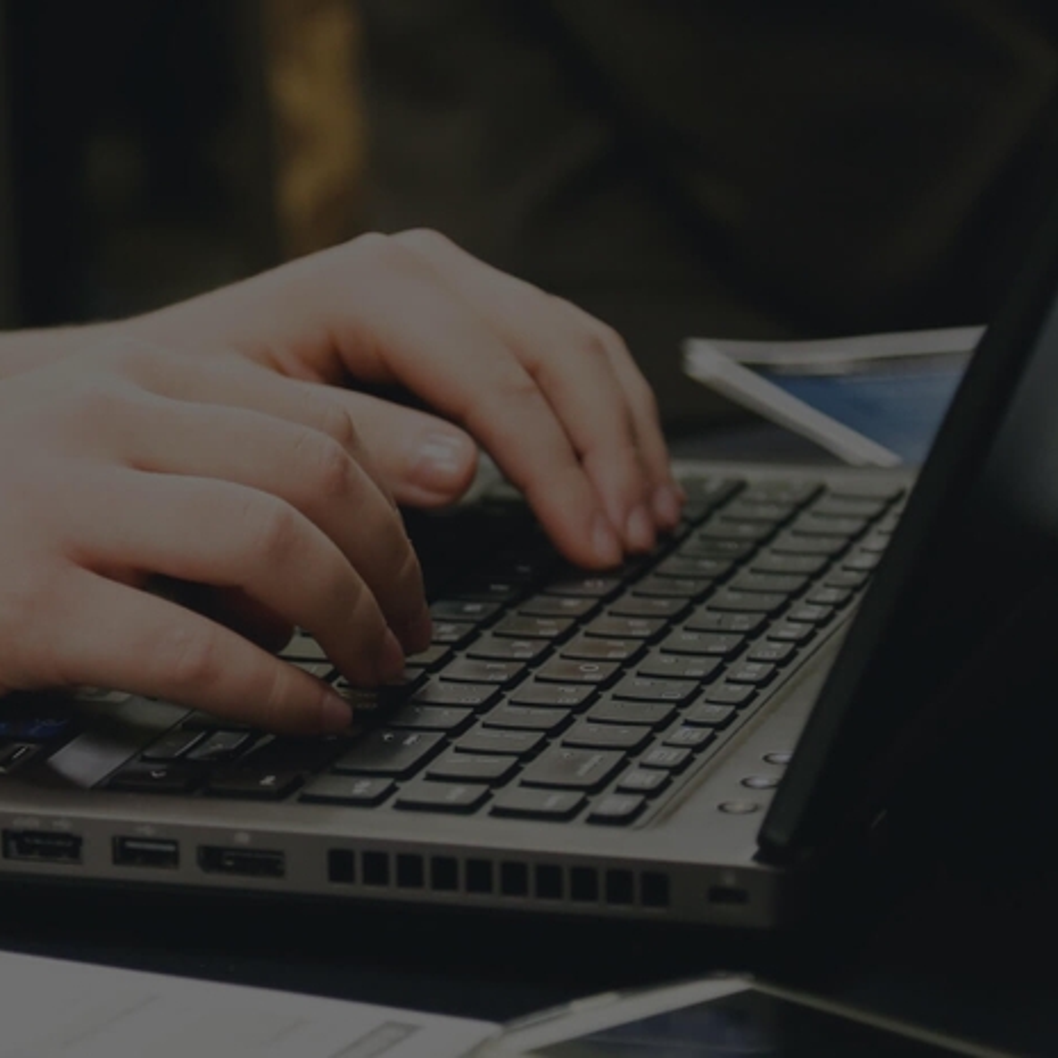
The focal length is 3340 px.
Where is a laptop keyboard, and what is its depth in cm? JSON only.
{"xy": [565, 665], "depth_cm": 81.9}
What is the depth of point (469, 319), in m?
0.97
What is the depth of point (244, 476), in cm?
77.6
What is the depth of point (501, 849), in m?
0.68
